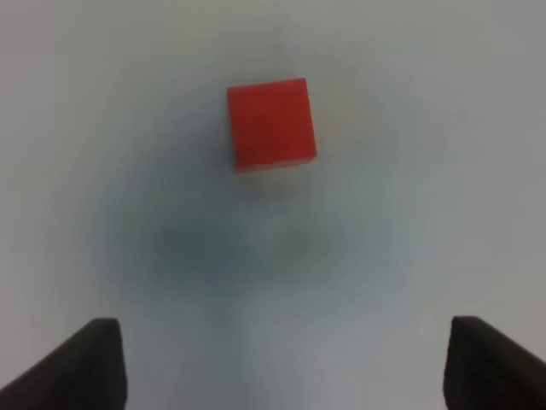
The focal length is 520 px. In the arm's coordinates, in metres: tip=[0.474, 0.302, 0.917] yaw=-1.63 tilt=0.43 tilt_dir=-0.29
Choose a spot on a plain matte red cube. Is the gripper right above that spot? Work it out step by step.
Plain matte red cube: pixel (270, 122)
Where the gripper would land: (251, 264)
Offset right in the picture ≈ 0.009 m
Offset up in the picture ≈ 0.075 m
Picture right, in the arm's axes = (cos(yaw), sin(yaw)) = (cos(-1.63), sin(-1.63)) = (-0.059, -0.998)
Picture up, in the arm's axes = (-sin(yaw), cos(yaw)) = (0.998, -0.059)
Move = offset right · picture right + offset up · picture up = 0.009 · (-0.059, -0.998) + 0.075 · (0.998, -0.059) = (0.074, -0.013) m
Goal = tip + move = (0.474, 0.302) + (0.074, -0.013) = (0.548, 0.289) m
Distance to move = √(0.074² + (-0.013)²) = 0.075 m
Lined up (within 0.02 m)? 0.075 ≥ 0.02, so no
